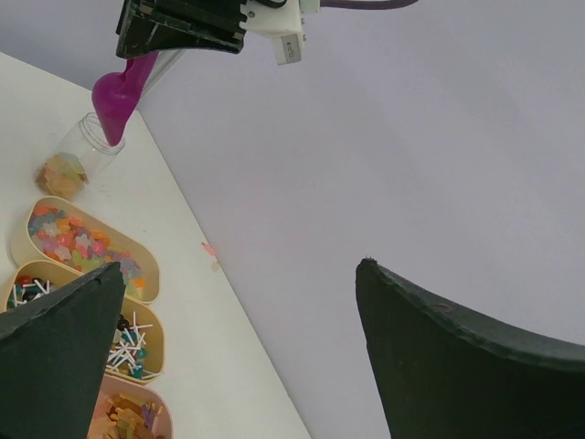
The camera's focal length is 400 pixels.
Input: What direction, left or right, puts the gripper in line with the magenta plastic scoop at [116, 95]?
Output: left
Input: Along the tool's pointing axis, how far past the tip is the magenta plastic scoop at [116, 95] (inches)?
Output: 11.9in
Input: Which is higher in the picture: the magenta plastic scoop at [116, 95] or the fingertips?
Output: the magenta plastic scoop at [116, 95]
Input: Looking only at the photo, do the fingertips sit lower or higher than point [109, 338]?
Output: higher
